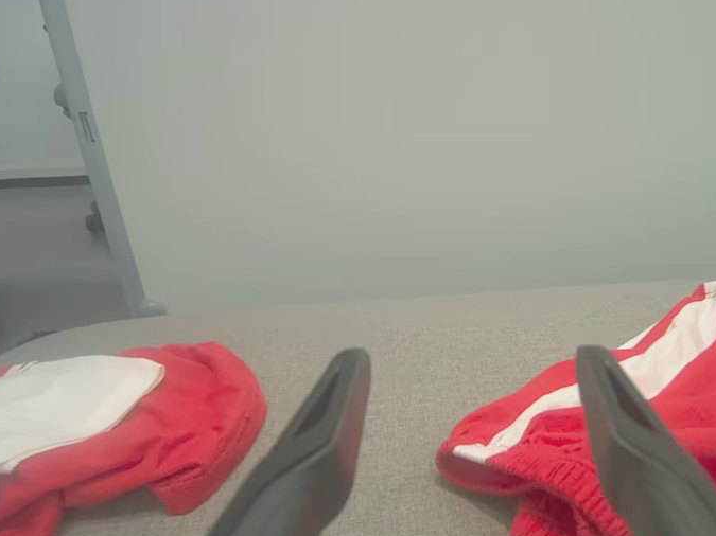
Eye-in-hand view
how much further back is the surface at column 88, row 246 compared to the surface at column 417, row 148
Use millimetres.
1286 mm farther.

